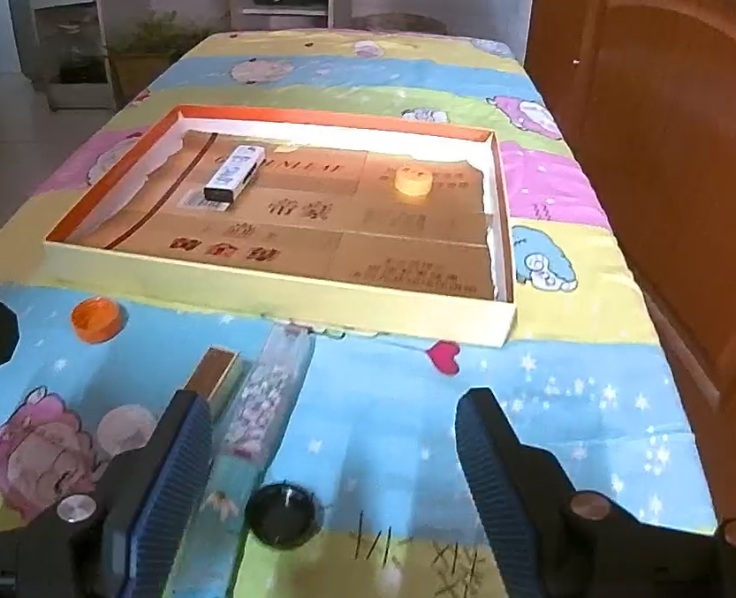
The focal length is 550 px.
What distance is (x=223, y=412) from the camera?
0.866ft

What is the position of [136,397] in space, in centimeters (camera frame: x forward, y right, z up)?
(27.0, -12.4, -5.5)

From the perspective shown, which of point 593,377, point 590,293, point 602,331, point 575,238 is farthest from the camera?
point 575,238

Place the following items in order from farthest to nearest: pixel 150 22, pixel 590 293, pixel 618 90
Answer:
pixel 150 22 > pixel 618 90 > pixel 590 293

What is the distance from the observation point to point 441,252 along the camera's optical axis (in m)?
0.366

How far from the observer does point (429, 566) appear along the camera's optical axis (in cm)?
21.4

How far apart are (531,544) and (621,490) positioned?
0.205m

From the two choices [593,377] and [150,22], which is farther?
[150,22]

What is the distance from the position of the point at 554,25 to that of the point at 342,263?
69.6 cm

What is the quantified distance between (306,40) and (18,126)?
164.1cm

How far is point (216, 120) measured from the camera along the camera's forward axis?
0.482 meters

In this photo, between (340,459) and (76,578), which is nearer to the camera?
(76,578)

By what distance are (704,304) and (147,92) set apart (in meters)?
0.740

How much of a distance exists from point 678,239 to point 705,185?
8.7 centimetres

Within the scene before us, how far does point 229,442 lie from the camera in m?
0.237

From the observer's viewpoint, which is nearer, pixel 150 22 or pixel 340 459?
pixel 340 459

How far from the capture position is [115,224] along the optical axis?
1.223ft

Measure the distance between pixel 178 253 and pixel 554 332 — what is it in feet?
0.809

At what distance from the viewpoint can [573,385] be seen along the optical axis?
0.293 m

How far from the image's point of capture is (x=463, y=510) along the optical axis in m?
0.235

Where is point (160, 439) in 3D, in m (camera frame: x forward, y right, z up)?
(0.096, -0.039, -0.027)

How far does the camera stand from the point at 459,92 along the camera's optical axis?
0.608m

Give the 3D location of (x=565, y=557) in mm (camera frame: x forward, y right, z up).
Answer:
(73, 31, -40)
